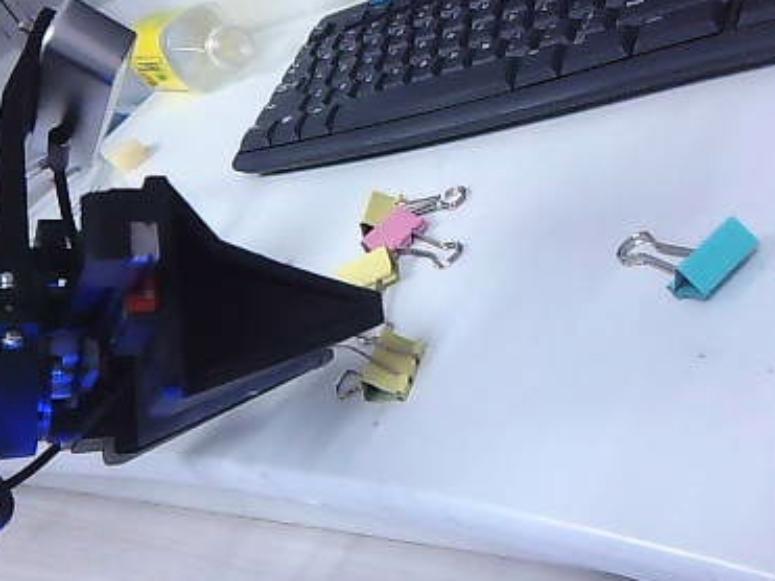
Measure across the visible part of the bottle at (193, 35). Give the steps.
Actual span ≈ 6.2 cm
Endpoints: (193, 7), (193, 88)
Span in the image = 88 - 7 = 81 px
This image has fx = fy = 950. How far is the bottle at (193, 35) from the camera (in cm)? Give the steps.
Distance = focal length × actual span / span in the image = 950 × 6.2 / 81 = 72.7 cm
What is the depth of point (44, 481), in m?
0.465
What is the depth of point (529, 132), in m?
0.429
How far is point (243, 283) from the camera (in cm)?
28.0
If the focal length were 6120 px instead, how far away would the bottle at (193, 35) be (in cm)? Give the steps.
Distance = focal length × actual span / span in the image = 6120 × 6.2 / 81 = 468.4 cm
